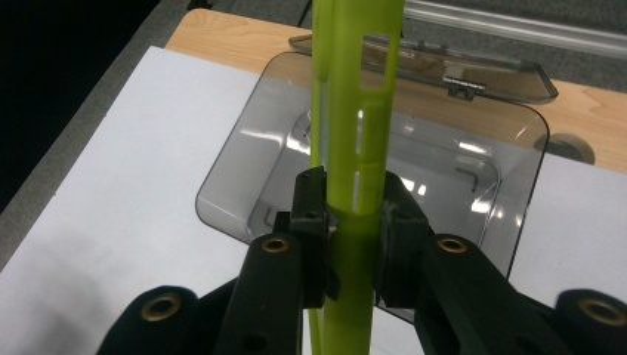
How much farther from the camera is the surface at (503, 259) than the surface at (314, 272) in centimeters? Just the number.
13.8
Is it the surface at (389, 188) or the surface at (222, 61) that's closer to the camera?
surface at (389, 188)
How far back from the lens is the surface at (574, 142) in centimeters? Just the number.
32.3
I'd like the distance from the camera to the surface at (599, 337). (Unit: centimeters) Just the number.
5.0
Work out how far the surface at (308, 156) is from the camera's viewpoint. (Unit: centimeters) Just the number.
36.2
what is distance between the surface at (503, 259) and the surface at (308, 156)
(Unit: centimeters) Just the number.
21.3
